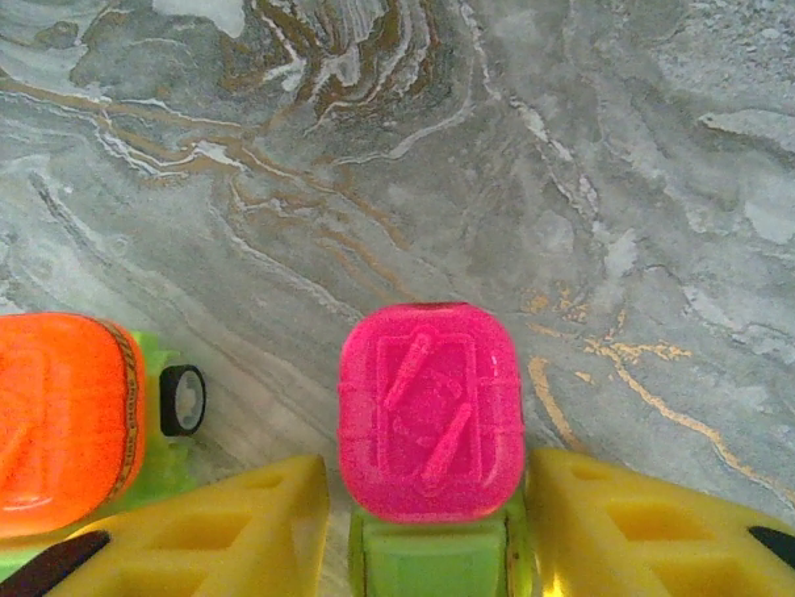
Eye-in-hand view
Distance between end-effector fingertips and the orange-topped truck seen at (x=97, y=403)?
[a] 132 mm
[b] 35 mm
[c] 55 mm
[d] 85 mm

c

